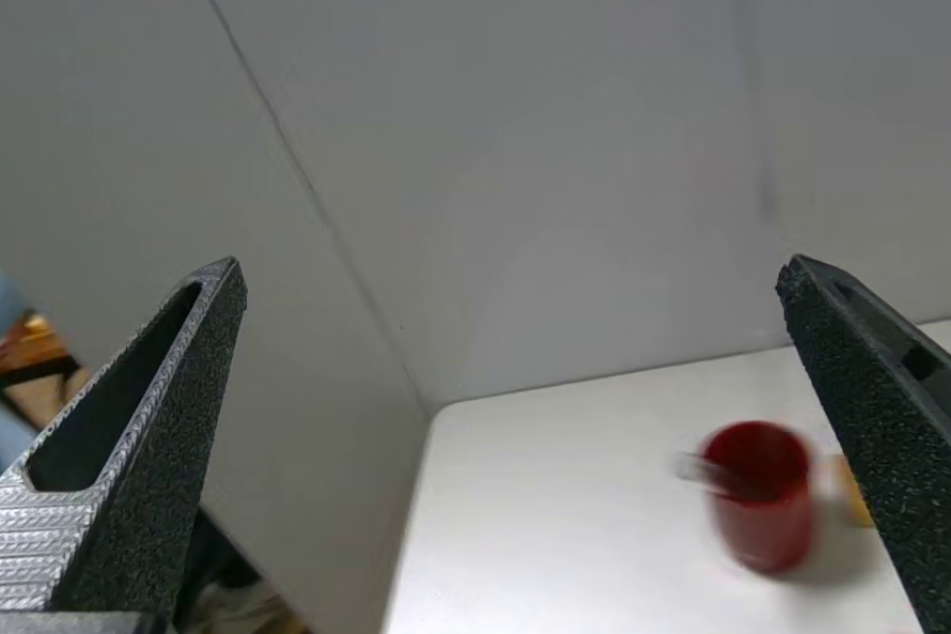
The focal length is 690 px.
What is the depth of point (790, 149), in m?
0.578
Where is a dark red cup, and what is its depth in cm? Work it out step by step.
Pixel: (765, 519)
Edge pixels: (748, 421), (779, 571)
Size in pixels = sqrt((779 - 748)^2 + (571 - 421)^2) = 153 px
Actual size ≈ 11.1 cm
Distance = focal length * actual size / size in pixels = 690 * 11.1 / 153 = 50.1 cm
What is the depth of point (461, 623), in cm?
58.8
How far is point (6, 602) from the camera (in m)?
0.064
